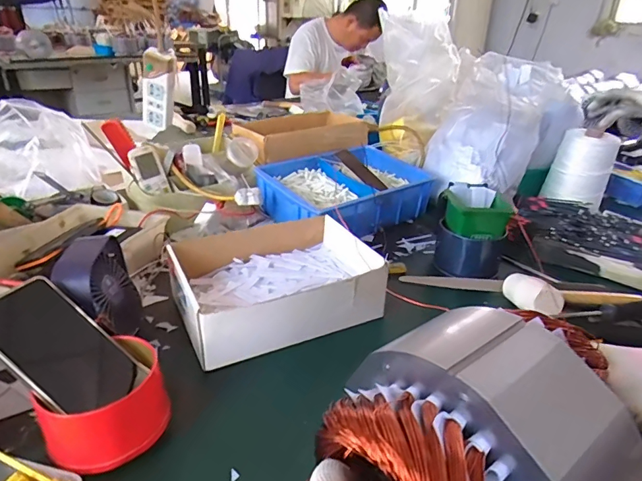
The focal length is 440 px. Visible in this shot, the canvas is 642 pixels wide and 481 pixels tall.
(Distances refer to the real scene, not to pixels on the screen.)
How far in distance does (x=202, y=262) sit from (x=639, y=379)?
0.51m

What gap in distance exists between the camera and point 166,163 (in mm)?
790

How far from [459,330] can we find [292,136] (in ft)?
2.51

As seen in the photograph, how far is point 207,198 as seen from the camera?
772 millimetres

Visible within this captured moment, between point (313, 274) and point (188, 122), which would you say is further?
point (188, 122)

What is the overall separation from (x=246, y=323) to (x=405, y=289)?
27.9 cm

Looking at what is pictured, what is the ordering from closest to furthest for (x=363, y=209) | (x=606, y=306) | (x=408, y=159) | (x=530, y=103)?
(x=606, y=306)
(x=363, y=209)
(x=530, y=103)
(x=408, y=159)

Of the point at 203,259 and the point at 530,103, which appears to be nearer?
the point at 203,259

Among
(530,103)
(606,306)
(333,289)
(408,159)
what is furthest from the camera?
(408,159)

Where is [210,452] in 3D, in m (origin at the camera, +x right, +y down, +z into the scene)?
(-0.099, 0.190, 0.395)

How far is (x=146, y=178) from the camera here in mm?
770

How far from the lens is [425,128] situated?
1025 millimetres

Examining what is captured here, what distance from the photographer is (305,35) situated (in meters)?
2.26

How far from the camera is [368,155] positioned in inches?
37.37

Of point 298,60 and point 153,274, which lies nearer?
point 153,274

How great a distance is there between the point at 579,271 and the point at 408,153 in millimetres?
443

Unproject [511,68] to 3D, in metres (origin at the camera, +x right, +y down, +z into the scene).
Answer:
(0.422, -0.383, 0.981)

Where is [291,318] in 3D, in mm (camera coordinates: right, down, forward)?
(-33, 86, 488)

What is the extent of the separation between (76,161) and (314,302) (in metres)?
0.68

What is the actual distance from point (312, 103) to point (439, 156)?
0.80 m

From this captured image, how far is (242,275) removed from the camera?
57.8cm

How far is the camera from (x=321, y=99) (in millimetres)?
1549

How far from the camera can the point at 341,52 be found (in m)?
2.29
